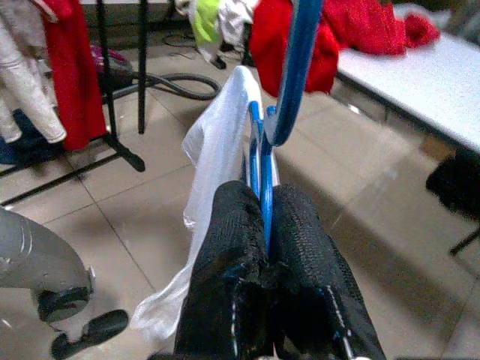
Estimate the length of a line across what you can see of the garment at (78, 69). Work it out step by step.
True size ~ 12.6 cm
Opposite edges: (53, 75), (94, 66)
Apparent size = sqrt((94 - 53)**2 + (75 - 66)**2) = 42 px
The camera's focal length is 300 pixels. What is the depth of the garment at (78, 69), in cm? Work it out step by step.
Depth = focal length * true size / apparent size = 300 * 12.6 / 42 = 90.0 cm
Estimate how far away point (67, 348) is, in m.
0.755
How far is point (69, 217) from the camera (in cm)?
105.3
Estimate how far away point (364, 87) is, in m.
0.557
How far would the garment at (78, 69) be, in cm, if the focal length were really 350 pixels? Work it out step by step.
Depth = focal length * true size / apparent size = 350 * 12.6 / 42 = 105.0 cm
